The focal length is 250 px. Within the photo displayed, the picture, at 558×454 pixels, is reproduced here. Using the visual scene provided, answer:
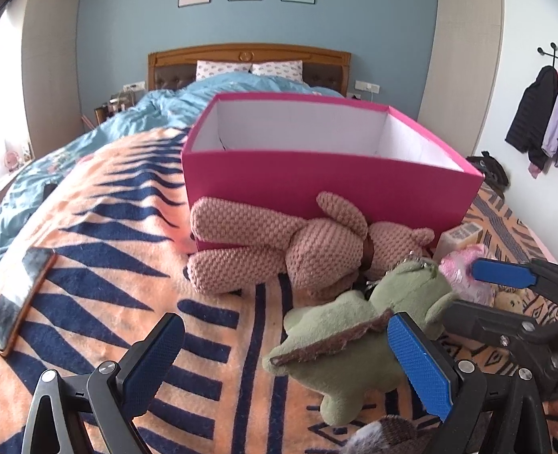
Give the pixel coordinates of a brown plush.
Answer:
(378, 443)

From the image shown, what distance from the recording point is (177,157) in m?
0.387

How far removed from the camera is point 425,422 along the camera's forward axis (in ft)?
0.344

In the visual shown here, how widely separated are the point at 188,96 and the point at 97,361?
56.10 inches

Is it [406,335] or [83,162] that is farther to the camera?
[83,162]

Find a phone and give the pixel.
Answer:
(17,299)

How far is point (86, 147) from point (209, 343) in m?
1.076

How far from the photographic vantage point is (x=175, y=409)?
111mm

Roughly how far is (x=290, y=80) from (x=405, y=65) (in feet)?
4.071

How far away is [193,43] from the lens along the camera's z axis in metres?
1.665

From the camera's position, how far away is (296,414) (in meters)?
0.118

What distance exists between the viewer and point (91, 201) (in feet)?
0.918

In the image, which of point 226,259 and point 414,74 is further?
point 414,74

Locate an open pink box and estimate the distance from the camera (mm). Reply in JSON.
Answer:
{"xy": [326, 186], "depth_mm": 179}

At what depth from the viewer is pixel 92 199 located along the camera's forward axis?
284 mm

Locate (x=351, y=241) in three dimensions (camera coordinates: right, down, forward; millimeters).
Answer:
(50, 10, 165)

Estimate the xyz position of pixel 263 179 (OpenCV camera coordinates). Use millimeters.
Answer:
(-11, -33, 172)

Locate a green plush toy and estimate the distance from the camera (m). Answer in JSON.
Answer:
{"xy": [350, 339], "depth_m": 0.103}

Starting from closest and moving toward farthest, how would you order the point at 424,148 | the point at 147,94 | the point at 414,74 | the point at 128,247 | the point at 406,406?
1. the point at 406,406
2. the point at 128,247
3. the point at 424,148
4. the point at 147,94
5. the point at 414,74

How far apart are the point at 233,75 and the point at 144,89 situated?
1046 mm

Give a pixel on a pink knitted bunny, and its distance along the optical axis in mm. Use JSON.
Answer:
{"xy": [286, 242], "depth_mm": 165}

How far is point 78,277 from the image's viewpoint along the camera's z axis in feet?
0.594
